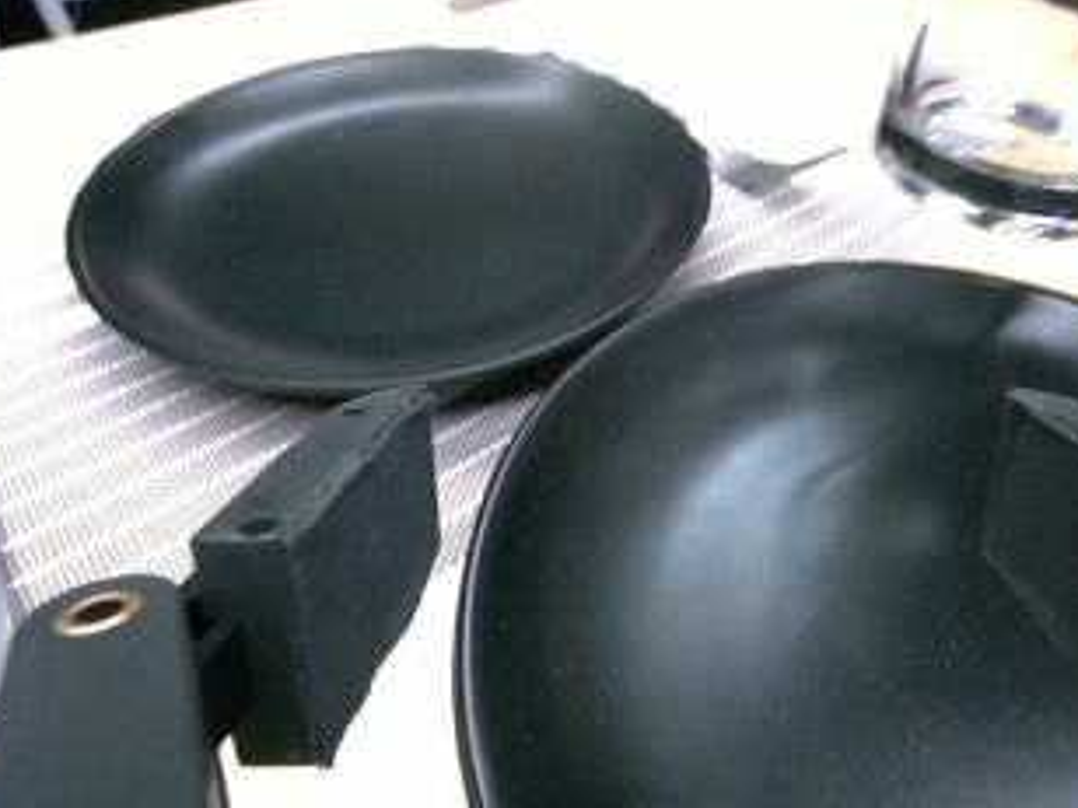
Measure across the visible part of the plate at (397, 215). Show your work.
Physical span ≈ 20.2 cm
Edges: (67, 248), (709, 193)
Span in pixels = √((709 - 67)² + (248 - 193)²) = 644 px
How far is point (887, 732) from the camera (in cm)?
15.7
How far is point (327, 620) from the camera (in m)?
0.069
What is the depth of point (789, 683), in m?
0.162
